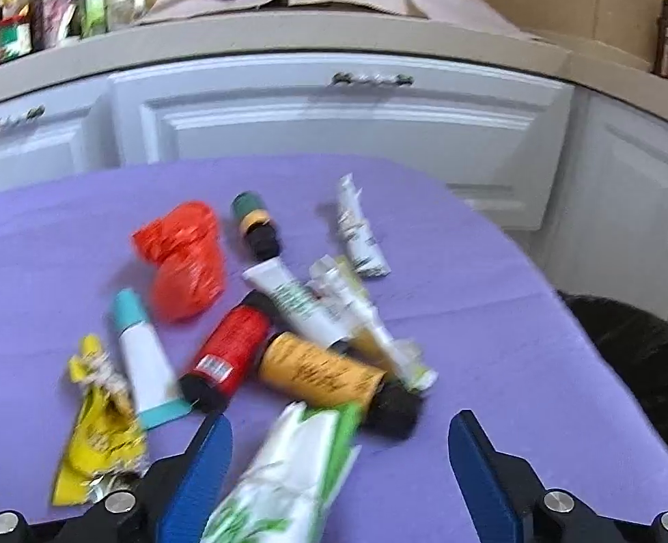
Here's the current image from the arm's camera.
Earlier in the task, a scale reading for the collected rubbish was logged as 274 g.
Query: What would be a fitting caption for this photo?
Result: A gripper reaches over a table scattered with tubes, bottles and crumpled wrappers.
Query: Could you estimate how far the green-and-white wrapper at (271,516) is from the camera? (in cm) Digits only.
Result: 10.9
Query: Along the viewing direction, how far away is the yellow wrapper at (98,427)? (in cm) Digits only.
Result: 14.2
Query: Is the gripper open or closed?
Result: The gripper is open, with a clear gap between its two fingers.
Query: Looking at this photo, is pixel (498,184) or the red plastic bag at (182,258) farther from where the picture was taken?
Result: pixel (498,184)
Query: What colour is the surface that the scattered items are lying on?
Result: Purple
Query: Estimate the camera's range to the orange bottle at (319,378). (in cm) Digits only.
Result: 16.6
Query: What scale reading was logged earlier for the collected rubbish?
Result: The logged scale reading was 274 g.
